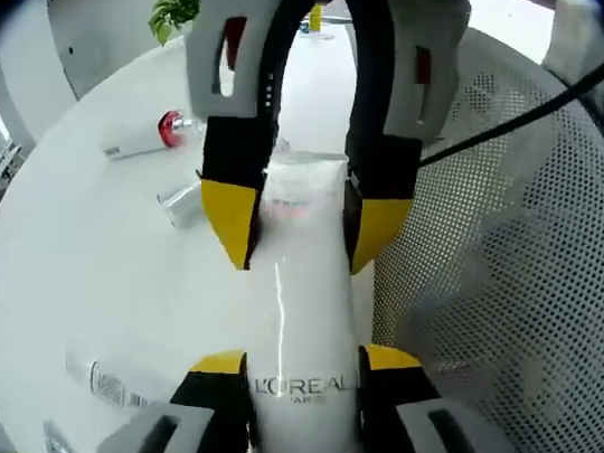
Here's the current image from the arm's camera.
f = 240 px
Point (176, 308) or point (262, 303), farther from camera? point (176, 308)
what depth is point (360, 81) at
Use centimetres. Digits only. 6.9
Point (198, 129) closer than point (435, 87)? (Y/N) N
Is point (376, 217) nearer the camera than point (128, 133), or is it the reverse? point (376, 217)
